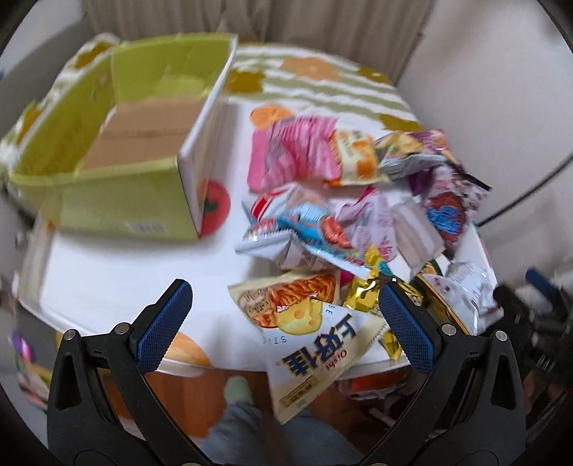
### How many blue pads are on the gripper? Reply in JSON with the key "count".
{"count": 2}

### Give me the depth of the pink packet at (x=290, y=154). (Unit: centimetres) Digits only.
25.3

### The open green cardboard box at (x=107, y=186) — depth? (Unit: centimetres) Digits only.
12.5

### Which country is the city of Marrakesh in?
Marrakesh is in Morocco.

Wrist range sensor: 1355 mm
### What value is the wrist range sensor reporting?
The wrist range sensor reports 1355 mm.

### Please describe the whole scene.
A white table holds a pile of colourful snack packets, with an open green and white box to the left. A robot gripper with black arms and blue pads reaches in from the bottom, and a patterned cloth lies at the back. Someone's feet and a wooden-looking floor show below the table edge.

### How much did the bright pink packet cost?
Can't tell from the photo.

